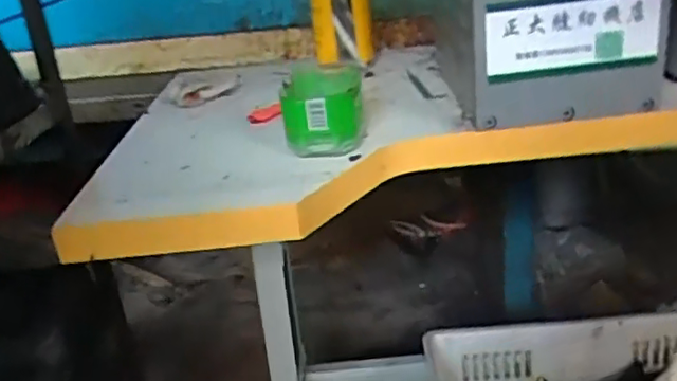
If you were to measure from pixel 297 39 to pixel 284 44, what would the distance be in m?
0.042

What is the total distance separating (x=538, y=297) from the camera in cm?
177.2

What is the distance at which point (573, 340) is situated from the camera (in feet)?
3.599

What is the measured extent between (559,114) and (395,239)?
1522mm

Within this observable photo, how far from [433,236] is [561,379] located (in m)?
1.082

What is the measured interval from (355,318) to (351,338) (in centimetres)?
5.3

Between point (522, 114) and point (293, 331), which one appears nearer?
point (522, 114)

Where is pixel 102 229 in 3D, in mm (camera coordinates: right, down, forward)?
(-212, 35, 595)

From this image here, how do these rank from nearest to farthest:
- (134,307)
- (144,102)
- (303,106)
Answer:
(303,106) → (144,102) → (134,307)

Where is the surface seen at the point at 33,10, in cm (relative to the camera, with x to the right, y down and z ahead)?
(-35.8, -21.2, 77.9)

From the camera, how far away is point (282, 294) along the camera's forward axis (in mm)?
982

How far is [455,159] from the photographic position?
2.309ft

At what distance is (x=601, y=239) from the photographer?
176.5cm

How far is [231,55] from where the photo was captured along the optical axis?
4.323ft

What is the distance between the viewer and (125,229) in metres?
0.594

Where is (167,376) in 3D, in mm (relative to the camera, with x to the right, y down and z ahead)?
(-380, 413, 1475)

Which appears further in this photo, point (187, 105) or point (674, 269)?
point (674, 269)

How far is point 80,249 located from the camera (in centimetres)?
60.7

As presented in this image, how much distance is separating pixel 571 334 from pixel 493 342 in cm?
12.8

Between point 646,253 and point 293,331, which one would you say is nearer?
point 293,331

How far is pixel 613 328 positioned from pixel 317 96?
711mm

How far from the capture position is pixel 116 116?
1.195m

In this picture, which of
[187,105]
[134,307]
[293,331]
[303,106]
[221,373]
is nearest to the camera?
[303,106]
